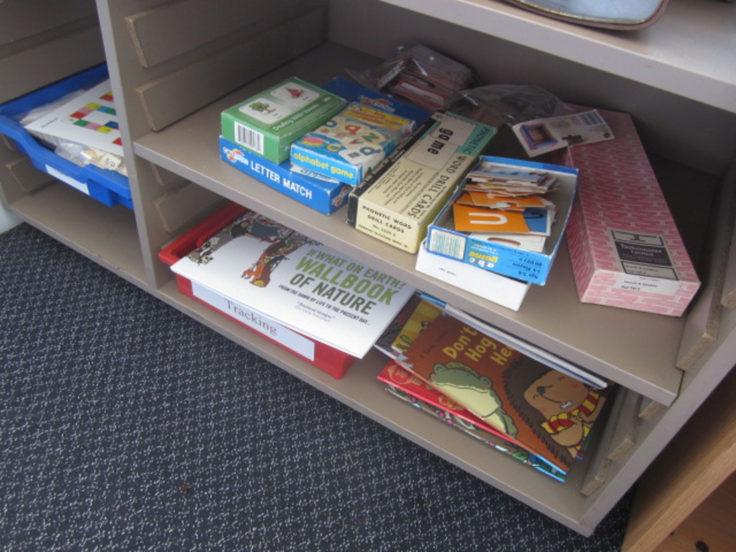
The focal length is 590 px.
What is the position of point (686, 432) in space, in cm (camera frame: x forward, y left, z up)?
(72, -39, -19)

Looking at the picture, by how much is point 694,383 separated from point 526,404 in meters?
0.26

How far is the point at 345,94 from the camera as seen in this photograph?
33.3 inches

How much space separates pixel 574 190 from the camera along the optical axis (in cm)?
68

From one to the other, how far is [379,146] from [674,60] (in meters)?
0.33

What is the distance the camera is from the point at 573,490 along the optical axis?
72 centimetres

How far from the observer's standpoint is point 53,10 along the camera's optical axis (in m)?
0.90

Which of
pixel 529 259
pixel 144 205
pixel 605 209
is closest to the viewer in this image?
pixel 529 259

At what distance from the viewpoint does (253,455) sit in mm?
799

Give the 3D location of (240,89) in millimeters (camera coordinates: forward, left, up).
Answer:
(859, 187, 272)

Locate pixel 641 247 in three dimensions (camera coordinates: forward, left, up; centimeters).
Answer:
(63, -29, 3)

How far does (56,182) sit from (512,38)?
899 mm

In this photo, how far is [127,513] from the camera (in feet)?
2.38

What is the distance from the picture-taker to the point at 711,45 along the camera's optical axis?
516 mm

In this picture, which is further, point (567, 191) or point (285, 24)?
point (285, 24)

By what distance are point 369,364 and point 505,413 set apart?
0.68 ft

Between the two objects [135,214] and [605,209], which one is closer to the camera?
[605,209]

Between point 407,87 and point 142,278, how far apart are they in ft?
1.67

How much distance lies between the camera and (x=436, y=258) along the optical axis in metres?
0.62

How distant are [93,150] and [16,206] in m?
0.27

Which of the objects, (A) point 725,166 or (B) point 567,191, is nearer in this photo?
(B) point 567,191

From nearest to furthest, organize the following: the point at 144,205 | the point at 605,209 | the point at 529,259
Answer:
the point at 529,259, the point at 605,209, the point at 144,205

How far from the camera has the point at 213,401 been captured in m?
0.85
